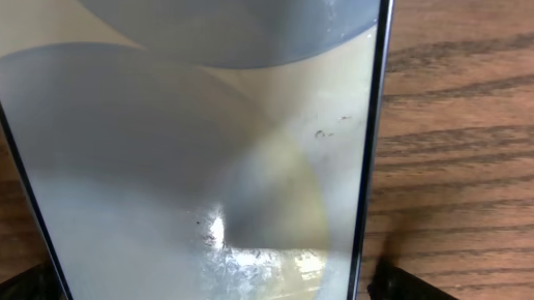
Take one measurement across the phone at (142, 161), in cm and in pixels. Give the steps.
True size: about 7.6 cm
Opposite edges: (15, 161), (372, 161)
Size in the image = 372 - 15 = 357 px
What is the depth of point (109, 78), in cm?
6.4
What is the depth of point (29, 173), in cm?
7.3
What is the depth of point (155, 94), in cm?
6.5
